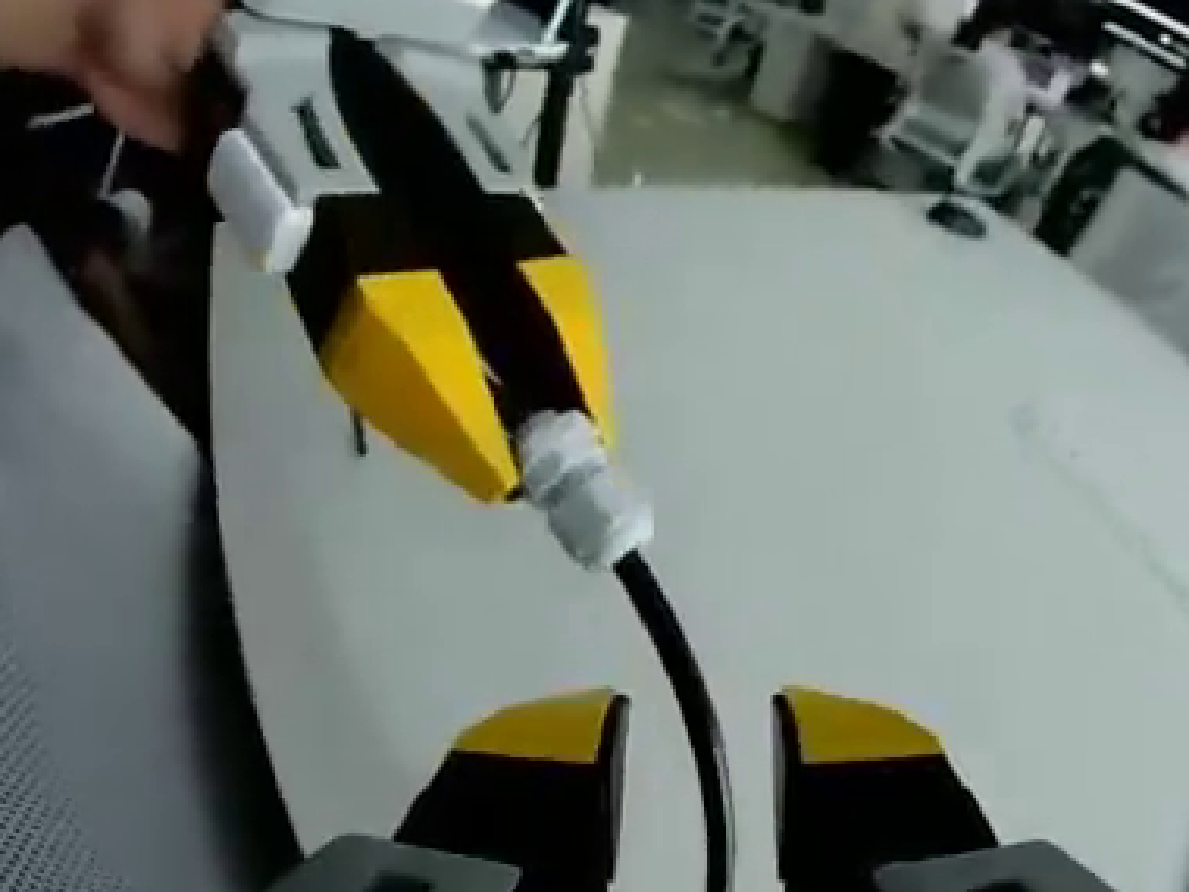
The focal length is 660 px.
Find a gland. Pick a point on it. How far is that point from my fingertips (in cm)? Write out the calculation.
Where the fingertips would meet: at (693, 675), depth ≈ 12.5 cm
Gland: at (583, 492), depth ≈ 11.4 cm
Ahead = object depth - fingertip depth = 11.4 - 12.5 = -1.1 cm
Right of the fingertips ≈ -2.0 cm
Down from the fingertips ≈ -4.1 cm
Straight-line distance = √(ahead² + right² + down²) = √((-1.1)² + (-2.0)² + (-4.1)²) = 4.7 cm
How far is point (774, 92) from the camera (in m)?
3.900
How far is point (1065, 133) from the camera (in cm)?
323.8
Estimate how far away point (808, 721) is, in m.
0.087
